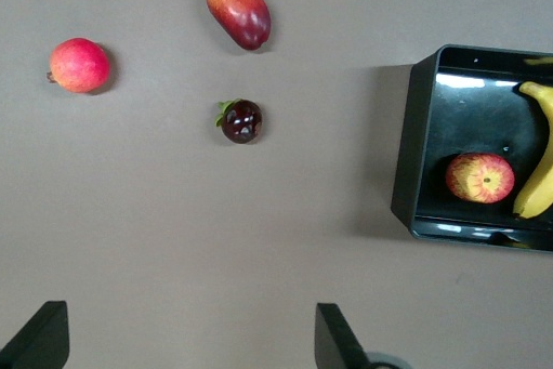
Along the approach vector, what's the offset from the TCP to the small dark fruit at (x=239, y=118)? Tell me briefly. 41.8 cm forward.
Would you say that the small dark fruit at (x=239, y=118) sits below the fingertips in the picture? No.
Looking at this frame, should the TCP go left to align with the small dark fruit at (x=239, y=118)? No
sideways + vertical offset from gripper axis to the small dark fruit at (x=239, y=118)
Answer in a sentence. It's 3.9 cm right and 9.0 cm up in the gripper's frame.
